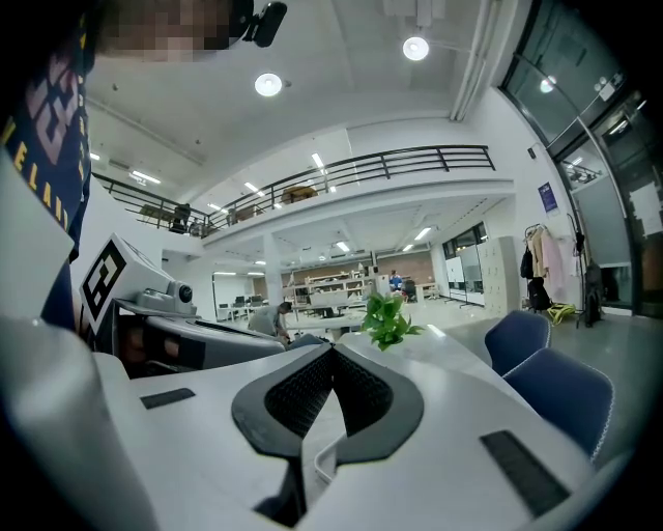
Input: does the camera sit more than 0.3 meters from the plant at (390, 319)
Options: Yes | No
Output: Yes
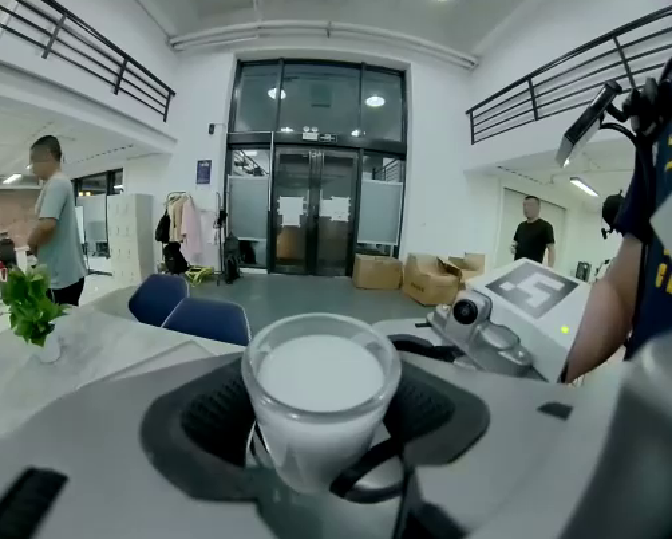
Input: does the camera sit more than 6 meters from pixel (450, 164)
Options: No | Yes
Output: No
